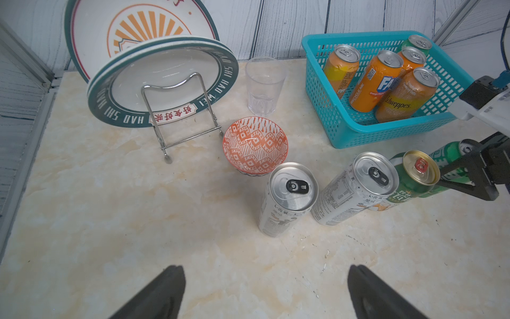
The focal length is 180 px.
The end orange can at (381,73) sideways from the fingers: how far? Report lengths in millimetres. 241 mm right
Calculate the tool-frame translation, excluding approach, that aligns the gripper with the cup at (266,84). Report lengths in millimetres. 10 mm right / 69 mm up
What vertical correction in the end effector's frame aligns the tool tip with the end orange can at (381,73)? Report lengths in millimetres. 86 mm up
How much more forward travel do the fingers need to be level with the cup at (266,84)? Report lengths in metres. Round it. Approximately 0.30 m
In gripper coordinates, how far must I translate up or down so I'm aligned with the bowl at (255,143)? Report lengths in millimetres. 32 mm down
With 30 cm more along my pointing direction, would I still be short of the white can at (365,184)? No
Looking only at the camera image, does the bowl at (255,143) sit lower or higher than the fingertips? Higher
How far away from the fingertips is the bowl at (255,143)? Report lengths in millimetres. Approximately 281 mm
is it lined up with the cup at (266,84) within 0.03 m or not No
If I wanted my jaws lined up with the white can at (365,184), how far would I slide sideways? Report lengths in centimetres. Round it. 12 cm right
